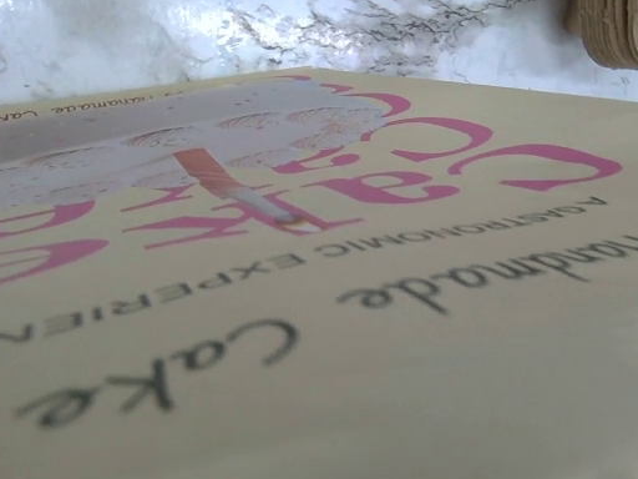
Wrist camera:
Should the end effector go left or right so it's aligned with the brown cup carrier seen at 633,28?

right

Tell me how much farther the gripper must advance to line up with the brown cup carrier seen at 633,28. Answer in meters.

0.220

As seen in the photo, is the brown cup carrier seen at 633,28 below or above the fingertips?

above

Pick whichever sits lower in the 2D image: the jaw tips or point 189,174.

the jaw tips

